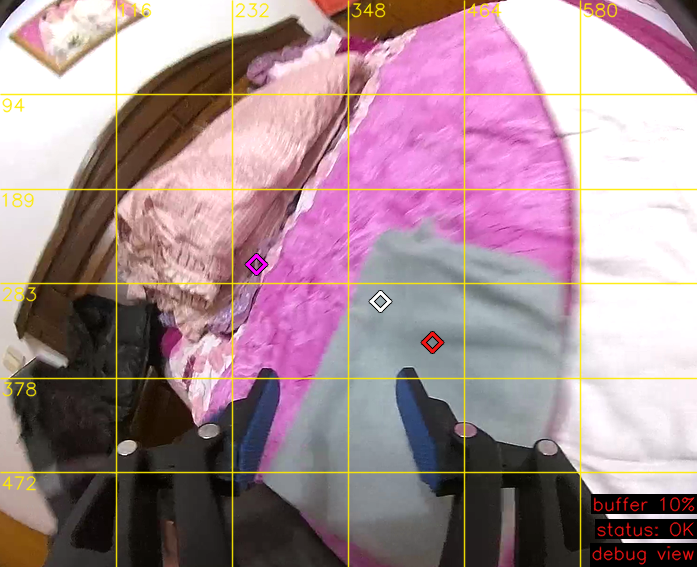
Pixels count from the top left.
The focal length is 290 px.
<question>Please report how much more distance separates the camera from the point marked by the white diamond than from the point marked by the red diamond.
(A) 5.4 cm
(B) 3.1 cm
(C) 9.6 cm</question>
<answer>B</answer>
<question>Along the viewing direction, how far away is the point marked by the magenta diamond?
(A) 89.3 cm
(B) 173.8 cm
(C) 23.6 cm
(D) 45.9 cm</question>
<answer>D</answer>
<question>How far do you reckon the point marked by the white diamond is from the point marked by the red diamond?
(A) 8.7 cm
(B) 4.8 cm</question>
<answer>B</answer>
